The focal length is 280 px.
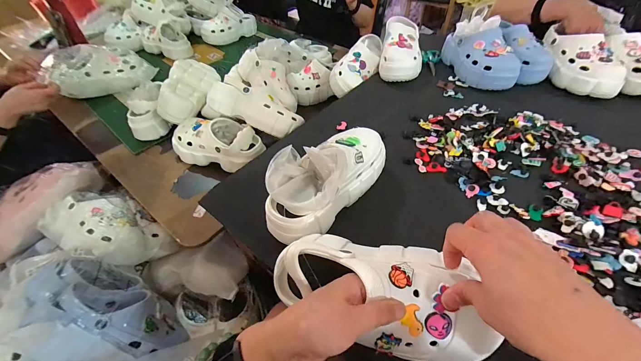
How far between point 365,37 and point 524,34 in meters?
0.414

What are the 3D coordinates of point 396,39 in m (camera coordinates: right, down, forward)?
(0.207, -0.381, 0.749)

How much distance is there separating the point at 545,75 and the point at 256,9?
66.47 inches

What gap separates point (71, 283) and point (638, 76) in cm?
121.1

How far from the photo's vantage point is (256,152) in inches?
26.31

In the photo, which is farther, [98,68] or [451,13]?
[451,13]

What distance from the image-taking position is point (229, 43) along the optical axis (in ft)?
4.090

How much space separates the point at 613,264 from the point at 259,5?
6.689ft

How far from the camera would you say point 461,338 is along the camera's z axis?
0.866 feet

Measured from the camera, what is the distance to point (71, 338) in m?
0.411

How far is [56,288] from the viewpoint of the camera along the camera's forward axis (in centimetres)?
43.6

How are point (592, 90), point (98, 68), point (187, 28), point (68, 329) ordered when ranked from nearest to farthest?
point (68, 329) → point (592, 90) → point (98, 68) → point (187, 28)

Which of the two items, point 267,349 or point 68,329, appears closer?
point 267,349

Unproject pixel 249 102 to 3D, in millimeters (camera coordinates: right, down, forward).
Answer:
(-173, -190, 677)

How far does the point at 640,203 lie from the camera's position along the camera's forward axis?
45.6cm

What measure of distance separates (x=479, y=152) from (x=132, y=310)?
0.691 meters

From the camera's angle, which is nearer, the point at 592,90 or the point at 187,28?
the point at 592,90

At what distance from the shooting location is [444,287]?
10.37 inches

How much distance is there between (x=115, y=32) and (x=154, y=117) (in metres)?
0.756

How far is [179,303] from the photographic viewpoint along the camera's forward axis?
25.22 inches

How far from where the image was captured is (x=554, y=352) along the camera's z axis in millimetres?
159

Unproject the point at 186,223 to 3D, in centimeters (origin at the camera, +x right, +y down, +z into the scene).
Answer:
(-29.4, 9.5, 60.9)

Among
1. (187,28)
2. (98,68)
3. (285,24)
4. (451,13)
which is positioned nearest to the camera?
(98,68)
